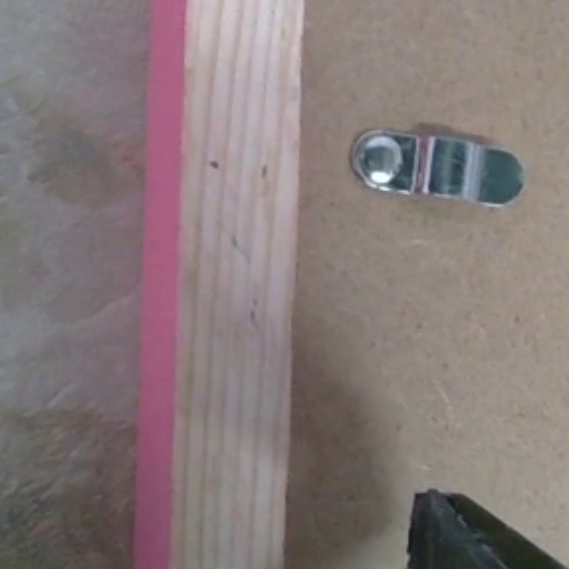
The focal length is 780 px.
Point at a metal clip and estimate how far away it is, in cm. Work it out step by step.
Pixel: (399, 163)
Endpoints: (354, 155), (523, 178)
Span in the image = √((523 − 354)² + (178 − 155)²) = 171 px
True span ≈ 2.4 cm
Distance = focal length × true span / span in the image = 780 × 2.4 / 171 = 10.9 cm
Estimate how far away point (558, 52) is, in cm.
11.3
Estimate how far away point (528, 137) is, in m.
0.11
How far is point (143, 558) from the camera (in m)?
0.10
